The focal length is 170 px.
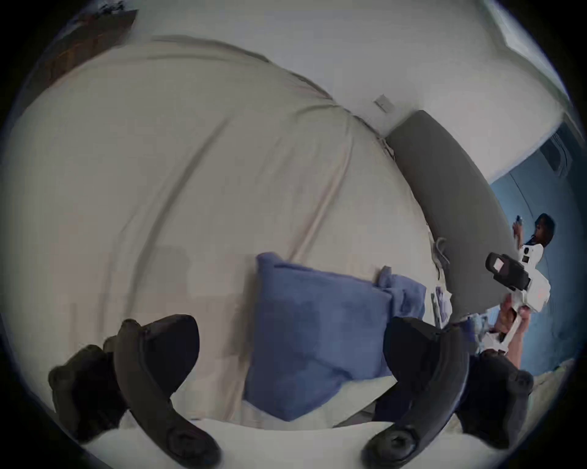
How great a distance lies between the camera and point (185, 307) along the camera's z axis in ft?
0.356

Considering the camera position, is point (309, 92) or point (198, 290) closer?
point (198, 290)

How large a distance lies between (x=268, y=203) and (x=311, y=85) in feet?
2.825

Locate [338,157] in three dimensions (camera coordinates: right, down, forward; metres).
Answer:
(0.105, -0.182, 0.374)

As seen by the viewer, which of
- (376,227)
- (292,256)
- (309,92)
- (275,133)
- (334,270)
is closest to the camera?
(292,256)

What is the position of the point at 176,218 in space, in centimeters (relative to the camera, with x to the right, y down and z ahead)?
(-10.2, -1.4, 13.0)

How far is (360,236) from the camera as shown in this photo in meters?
0.290

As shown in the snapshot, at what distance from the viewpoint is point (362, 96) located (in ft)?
3.118

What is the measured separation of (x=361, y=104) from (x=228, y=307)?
1499mm

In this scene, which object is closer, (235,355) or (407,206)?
(235,355)

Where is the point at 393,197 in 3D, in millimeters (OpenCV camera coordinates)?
(348, -131, 536)

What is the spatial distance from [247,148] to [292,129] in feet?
0.483

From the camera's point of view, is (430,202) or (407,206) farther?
(430,202)

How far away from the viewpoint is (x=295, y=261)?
18.6 cm

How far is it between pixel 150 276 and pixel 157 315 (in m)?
0.030

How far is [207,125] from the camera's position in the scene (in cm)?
18.9

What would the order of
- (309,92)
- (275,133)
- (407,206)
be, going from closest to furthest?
(275,133), (309,92), (407,206)

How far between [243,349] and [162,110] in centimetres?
30.6

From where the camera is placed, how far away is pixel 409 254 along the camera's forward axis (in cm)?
43.3

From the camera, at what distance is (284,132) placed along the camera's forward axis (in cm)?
28.7

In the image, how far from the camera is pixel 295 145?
28.6cm

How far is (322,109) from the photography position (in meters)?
0.511

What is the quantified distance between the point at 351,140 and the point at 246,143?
443mm
